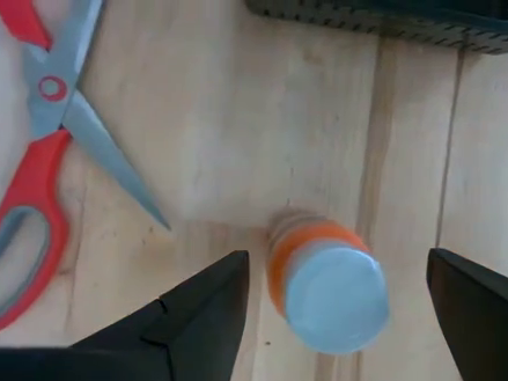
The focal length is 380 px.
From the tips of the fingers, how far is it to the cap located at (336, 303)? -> About 0.020 m.
